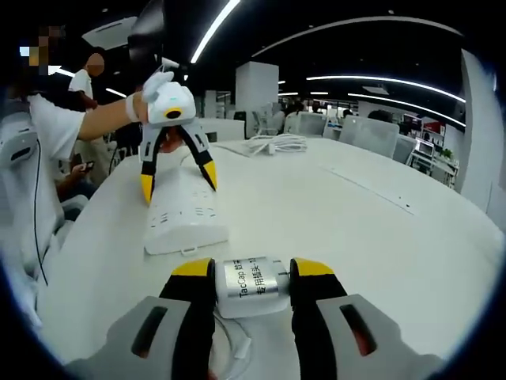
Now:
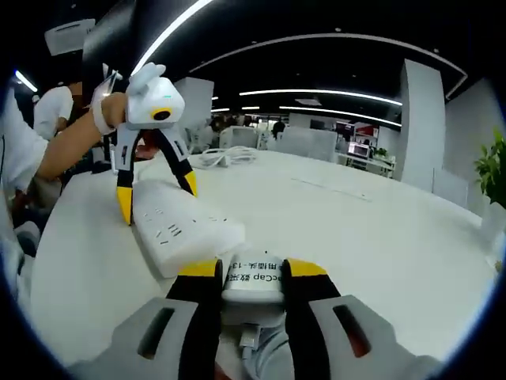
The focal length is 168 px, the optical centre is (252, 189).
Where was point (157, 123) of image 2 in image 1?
[173, 121]
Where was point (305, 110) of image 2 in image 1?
[373, 99]
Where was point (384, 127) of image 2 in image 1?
[450, 126]
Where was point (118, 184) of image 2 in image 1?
[142, 173]
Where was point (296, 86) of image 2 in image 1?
[361, 73]
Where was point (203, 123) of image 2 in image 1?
[270, 107]
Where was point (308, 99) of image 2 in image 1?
[375, 87]
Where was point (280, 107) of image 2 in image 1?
[348, 94]
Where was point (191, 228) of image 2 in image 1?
[175, 219]
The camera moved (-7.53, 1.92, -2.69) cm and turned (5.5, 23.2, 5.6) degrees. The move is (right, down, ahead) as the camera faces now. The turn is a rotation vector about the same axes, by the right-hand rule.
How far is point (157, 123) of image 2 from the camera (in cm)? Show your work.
In image 1: (173, 121)
Lens distortion: too large to triangulate
Depth by eye ≈ 18.4 cm
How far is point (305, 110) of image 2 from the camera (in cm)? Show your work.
In image 1: (373, 99)
Lens distortion: too large to triangulate
Depth by eye ≈ 454.2 cm
